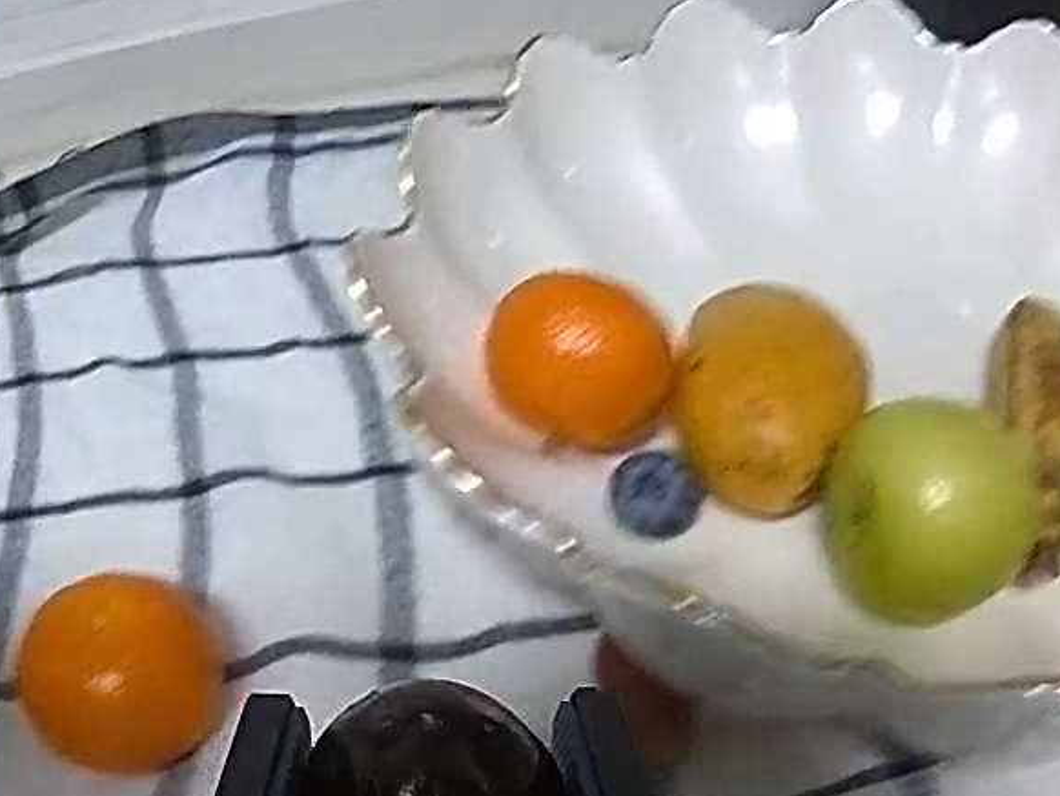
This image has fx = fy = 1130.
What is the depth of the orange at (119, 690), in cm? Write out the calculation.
Physical span ≈ 4.4 cm
Endpoints: (119, 572), (119, 773)
Span in pixels = 773 - 572 = 201 px
Distance = focal length · physical span / span in pixels = 1130 · 4.4 / 201 = 24.7 cm
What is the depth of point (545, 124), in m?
0.335
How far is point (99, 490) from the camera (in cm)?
31.0
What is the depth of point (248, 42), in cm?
46.8
